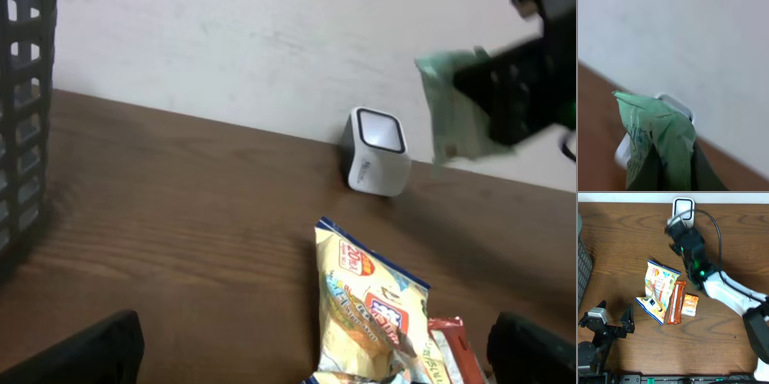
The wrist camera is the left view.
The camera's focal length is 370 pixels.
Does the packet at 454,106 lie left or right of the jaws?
right
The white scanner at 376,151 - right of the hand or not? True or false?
True
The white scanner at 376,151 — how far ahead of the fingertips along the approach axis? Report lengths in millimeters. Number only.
404
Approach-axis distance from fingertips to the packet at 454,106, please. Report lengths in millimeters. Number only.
283
